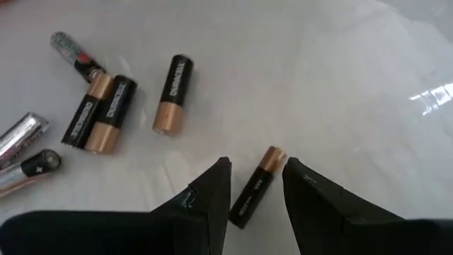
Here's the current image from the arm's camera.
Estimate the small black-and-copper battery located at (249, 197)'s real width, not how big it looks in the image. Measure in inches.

0.4 inches

